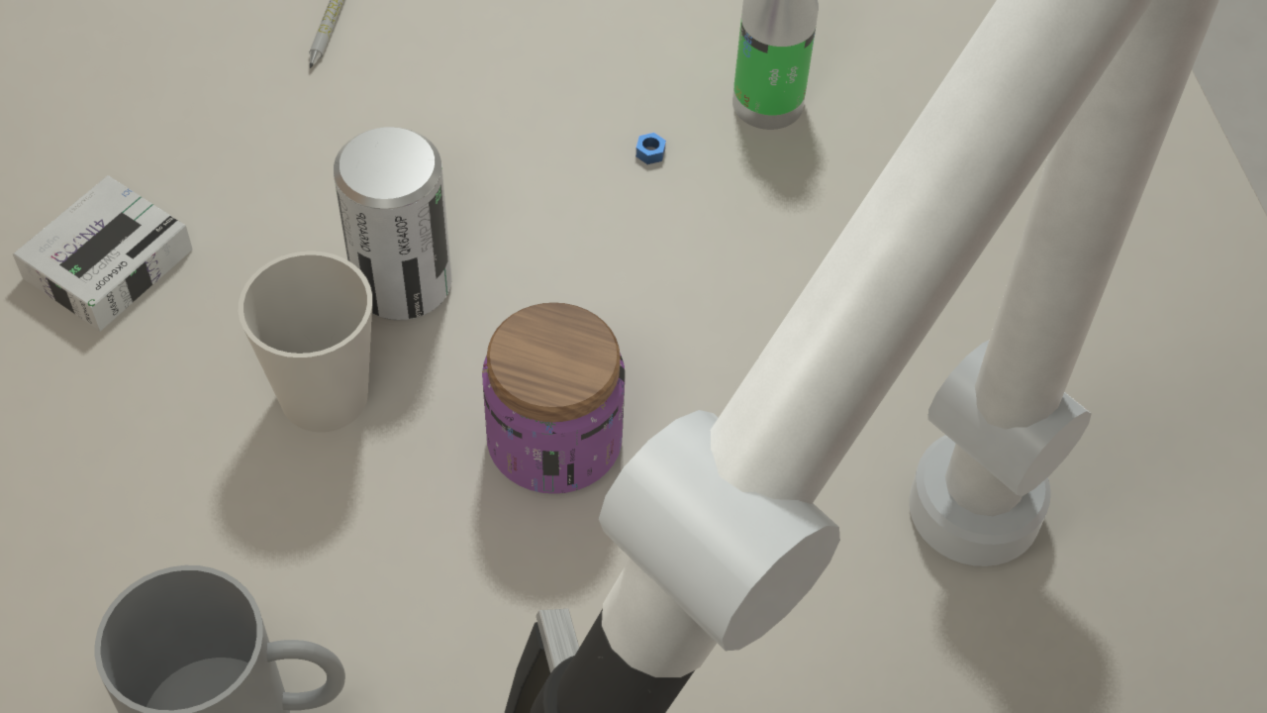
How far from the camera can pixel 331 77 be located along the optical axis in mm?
1289

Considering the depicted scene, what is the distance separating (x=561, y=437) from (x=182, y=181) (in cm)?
37.2

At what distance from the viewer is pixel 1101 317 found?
46.64 inches

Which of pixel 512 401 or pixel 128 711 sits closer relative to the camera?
pixel 128 711

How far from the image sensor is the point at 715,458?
2.134 feet

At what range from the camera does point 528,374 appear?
103.0cm

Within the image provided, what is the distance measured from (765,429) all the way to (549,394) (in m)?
0.392

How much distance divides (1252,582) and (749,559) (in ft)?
1.828

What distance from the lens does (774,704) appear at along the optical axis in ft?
3.340

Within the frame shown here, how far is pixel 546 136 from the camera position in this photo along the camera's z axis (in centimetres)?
126.3

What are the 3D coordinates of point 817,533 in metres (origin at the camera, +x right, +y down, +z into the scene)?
(0.066, 0.064, 0.641)

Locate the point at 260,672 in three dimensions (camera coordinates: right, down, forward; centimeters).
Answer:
(-19.3, 16.4, 91.8)

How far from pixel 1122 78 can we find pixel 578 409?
390 millimetres

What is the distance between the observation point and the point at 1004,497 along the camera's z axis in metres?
1.037

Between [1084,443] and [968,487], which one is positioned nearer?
[968,487]

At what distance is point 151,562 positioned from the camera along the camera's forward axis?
105.9cm

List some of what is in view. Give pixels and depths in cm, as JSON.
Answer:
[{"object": "can", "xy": [395, 219], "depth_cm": 107.7}, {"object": "jar", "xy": [553, 397], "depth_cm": 102.2}]

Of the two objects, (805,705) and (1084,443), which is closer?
(805,705)
